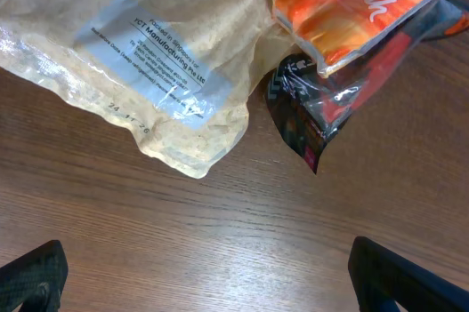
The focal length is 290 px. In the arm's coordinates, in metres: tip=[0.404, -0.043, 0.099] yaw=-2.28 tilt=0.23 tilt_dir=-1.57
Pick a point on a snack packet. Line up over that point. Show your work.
Snack packet: at (338, 22)
Where the gripper would land: (183, 162)
Error right in the picture ≈ 0.073 m
Error up in the picture ≈ 0.080 m
Picture right, in the arm's axes = (cos(yaw), sin(yaw)) = (cos(-2.28), sin(-2.28)) = (-0.651, -0.759)
Picture up, in the arm's axes = (-sin(yaw), cos(yaw)) = (0.759, -0.651)
Move = error right × picture right + error up × picture up = 0.073 × (-0.651, -0.759) + 0.080 × (0.759, -0.651) = (0.013, -0.107) m
Goal = tip + move = (0.404, -0.043) + (0.013, -0.107) = (0.417, -0.150) m
Length of the move = √(0.013² + (-0.107)²) = 0.108 m
Lined up before moving (within 0.02 m)? 0.108 ≥ 0.02, so no
